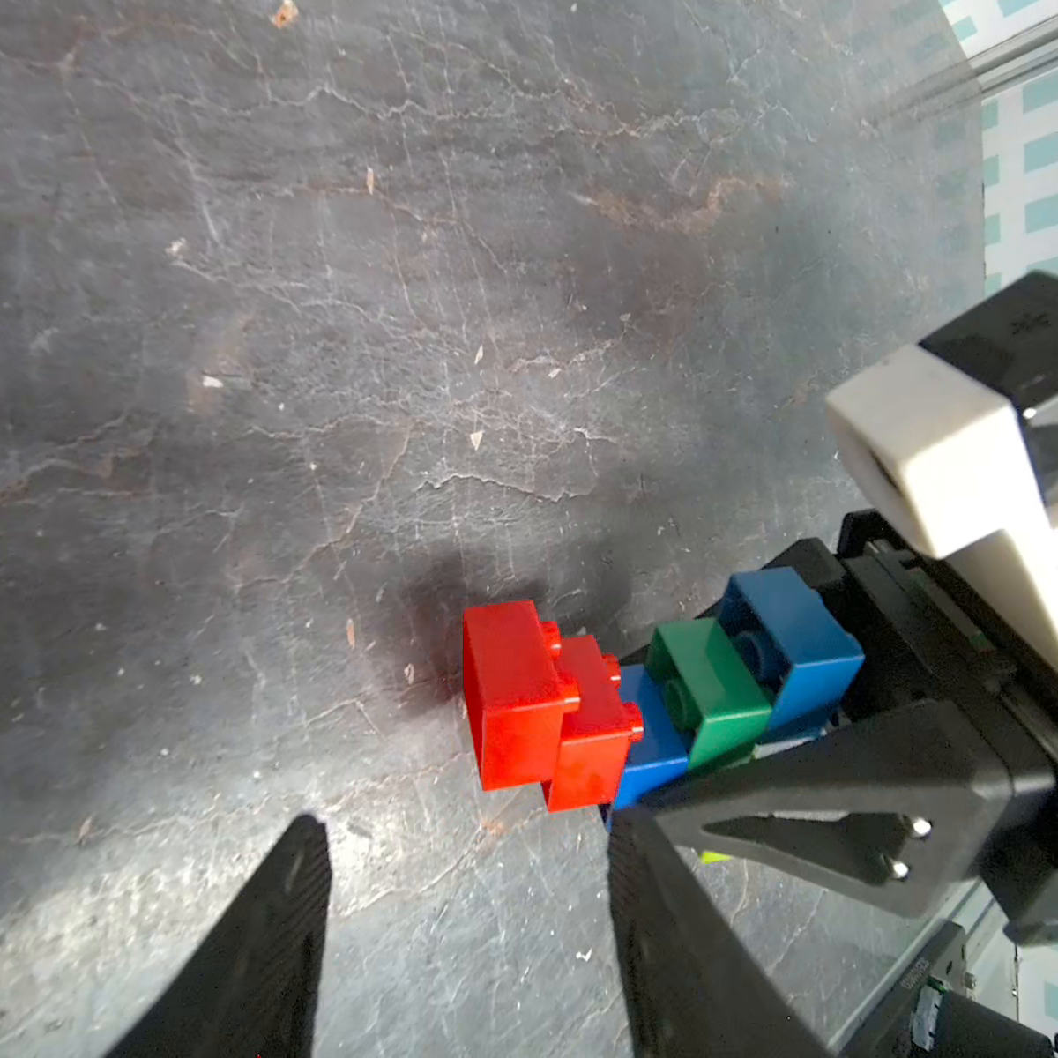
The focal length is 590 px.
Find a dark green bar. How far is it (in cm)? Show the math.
Location: (706, 690)
Opposite edges: (665, 703), (747, 667)
Apparent span = sqrt((747 - 665)^2 + (703 - 667)^2) = 90 px
Actual span ≈ 2.4 cm
Depth = focal length * actual span / apparent span = 590 * 2.4 / 90 = 15.7 cm
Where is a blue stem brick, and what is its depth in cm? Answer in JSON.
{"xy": [651, 756], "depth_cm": 16.0}
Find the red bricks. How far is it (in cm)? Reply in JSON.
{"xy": [536, 706], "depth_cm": 13.8}
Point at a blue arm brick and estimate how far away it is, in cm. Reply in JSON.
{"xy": [794, 642], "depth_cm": 15.7}
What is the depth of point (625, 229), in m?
0.23
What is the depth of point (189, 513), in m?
0.13
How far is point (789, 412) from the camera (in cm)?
31.5
